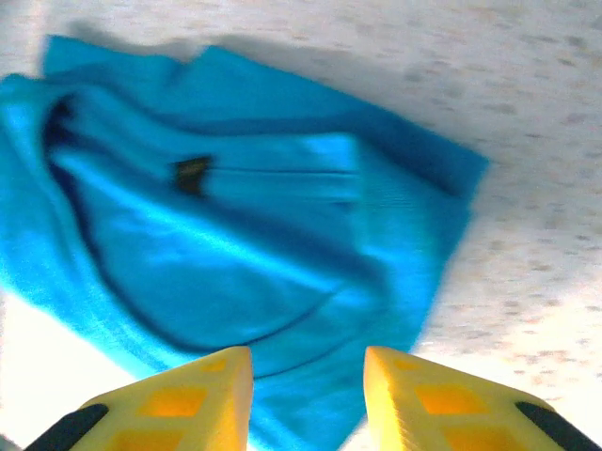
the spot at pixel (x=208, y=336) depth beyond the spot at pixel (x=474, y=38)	3 cm.
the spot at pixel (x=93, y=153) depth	17 cm.
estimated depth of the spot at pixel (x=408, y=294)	13 cm.
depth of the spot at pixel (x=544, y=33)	11 cm.
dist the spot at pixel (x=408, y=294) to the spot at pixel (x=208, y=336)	8 cm.
